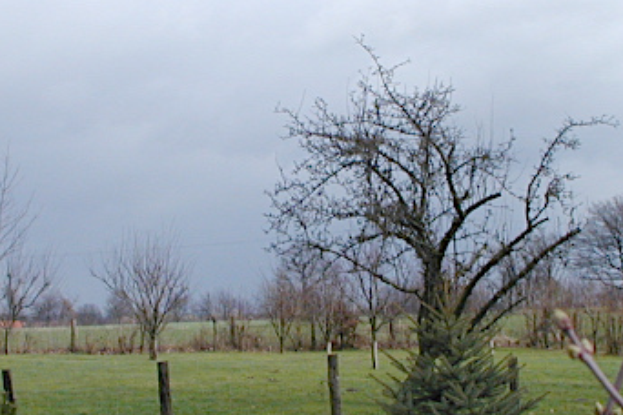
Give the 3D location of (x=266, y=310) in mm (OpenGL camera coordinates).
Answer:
(-2037, -4704, -44656)

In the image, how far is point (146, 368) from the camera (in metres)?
30.8

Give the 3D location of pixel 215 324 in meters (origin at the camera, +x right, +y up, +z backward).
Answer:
(-4.41, -5.43, -45.13)

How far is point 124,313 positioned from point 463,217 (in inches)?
1198

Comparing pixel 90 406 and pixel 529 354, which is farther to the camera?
pixel 529 354

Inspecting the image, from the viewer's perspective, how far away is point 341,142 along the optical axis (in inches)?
595

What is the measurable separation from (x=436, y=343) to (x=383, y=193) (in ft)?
26.2

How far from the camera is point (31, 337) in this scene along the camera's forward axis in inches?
1884

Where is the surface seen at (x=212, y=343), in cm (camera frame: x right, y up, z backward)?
(-440, -602, -4325)

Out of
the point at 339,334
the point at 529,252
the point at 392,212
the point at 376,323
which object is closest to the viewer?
the point at 392,212

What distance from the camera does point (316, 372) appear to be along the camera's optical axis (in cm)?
2771

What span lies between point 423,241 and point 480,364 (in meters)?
7.19

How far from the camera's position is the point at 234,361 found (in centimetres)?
3393

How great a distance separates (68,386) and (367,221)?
12.5 m

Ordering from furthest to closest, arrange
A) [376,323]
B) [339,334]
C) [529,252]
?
[339,334]
[376,323]
[529,252]

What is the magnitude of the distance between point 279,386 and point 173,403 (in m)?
3.63

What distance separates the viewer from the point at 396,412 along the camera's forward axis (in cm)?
737

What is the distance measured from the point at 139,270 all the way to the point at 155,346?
3.46 metres

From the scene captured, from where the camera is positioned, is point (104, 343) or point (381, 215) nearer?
point (381, 215)

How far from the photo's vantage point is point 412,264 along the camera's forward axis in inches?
675

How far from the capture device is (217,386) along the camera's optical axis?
23.5 m

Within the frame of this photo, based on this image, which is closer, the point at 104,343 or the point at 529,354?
the point at 529,354

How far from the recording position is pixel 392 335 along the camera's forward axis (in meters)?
36.9
